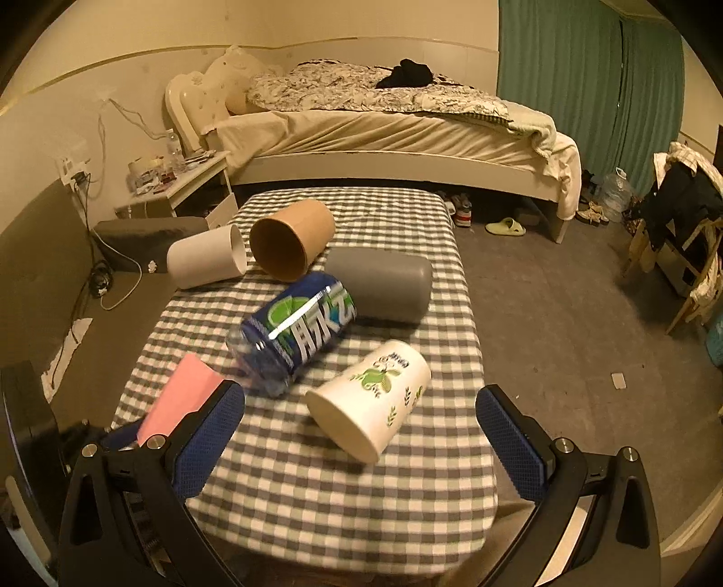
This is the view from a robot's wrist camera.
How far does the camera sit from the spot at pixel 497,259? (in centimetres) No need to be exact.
Depth: 118 centimetres.
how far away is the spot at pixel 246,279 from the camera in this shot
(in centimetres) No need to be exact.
35 centimetres.
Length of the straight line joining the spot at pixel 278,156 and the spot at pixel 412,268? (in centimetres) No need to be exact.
Looks like 120 centimetres.
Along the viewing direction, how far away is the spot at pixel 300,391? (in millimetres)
Around 241 millimetres.
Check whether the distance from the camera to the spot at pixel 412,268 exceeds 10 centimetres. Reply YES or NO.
YES
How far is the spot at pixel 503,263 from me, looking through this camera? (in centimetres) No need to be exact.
Its depth is about 116 centimetres.
